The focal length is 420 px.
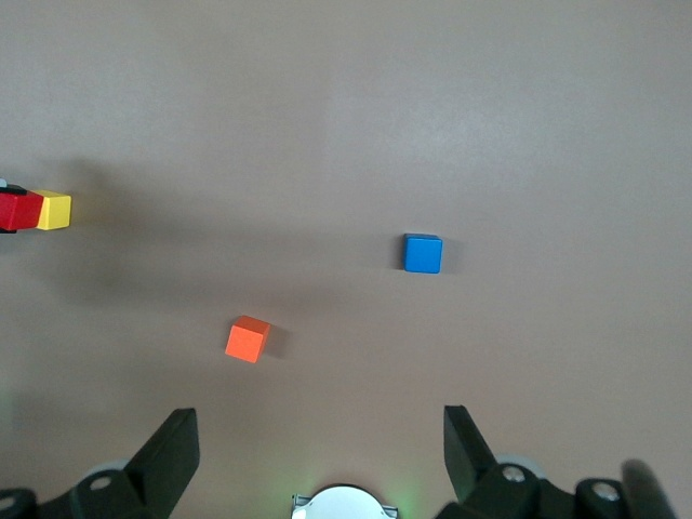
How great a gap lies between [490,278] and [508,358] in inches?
5.38

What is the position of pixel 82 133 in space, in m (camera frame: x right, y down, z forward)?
(-0.404, -0.194, 0.630)

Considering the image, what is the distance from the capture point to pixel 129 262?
0.67 metres

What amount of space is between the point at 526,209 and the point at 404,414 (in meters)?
0.38

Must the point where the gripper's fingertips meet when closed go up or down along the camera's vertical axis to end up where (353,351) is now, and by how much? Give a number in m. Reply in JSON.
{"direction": "down", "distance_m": 0.087}

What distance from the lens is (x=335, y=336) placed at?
2.218 ft

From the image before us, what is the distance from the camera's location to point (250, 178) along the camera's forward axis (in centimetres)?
63.2

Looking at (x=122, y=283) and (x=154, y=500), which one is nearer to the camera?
(x=154, y=500)

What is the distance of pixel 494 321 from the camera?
2.152 ft

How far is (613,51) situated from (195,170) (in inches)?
24.37

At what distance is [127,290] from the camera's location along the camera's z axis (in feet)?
2.23

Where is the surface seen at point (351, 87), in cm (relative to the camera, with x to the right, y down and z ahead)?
(0.5, -25.0, 59.7)

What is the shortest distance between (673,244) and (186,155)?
74.0cm

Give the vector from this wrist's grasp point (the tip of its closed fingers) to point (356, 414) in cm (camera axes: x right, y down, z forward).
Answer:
(2.4, 19.8, 53.8)

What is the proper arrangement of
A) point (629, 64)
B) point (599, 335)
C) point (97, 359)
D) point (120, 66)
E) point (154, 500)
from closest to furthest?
point (154, 500) → point (629, 64) → point (120, 66) → point (599, 335) → point (97, 359)

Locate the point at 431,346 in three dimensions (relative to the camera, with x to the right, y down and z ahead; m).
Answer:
(0.133, 0.136, 0.670)

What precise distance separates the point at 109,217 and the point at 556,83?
696mm

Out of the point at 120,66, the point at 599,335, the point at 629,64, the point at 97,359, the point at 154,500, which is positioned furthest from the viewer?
the point at 97,359

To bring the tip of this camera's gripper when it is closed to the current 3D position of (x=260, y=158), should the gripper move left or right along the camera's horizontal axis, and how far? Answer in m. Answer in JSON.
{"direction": "left", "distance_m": 0.122}

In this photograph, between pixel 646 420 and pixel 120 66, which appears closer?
pixel 120 66

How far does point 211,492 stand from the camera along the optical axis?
29.52 inches

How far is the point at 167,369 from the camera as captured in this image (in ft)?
2.31

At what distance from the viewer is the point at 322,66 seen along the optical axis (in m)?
0.59

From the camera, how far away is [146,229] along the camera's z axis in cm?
65.6

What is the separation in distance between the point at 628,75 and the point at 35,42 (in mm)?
849

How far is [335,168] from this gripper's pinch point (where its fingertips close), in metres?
0.50

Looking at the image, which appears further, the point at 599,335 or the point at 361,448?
the point at 361,448
